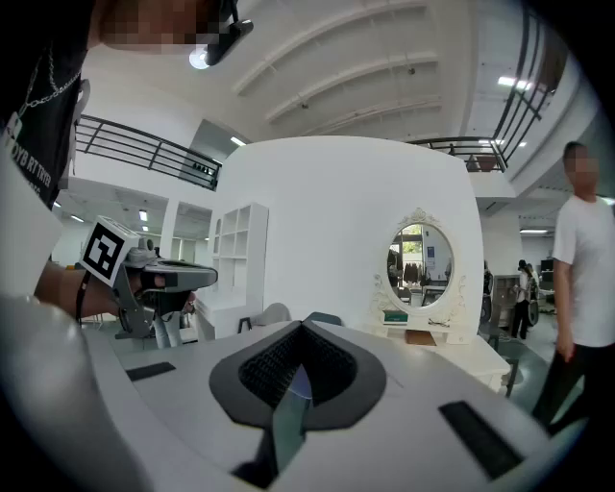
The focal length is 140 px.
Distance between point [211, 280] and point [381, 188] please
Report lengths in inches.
Straight-line distance, point [211, 280] to point [381, 188]: 49.2 in.
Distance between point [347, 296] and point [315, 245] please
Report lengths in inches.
Straight-line distance, point [347, 296] to point [315, 245]: 20.6 in.
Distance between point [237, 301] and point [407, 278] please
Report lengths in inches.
Straight-line distance, point [237, 301] to point [407, 278]: 64.3 in.
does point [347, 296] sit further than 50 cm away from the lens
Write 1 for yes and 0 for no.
1
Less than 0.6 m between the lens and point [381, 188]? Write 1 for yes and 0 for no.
0
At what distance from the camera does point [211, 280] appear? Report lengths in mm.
From the lens, point [211, 280] is about 196 mm away.
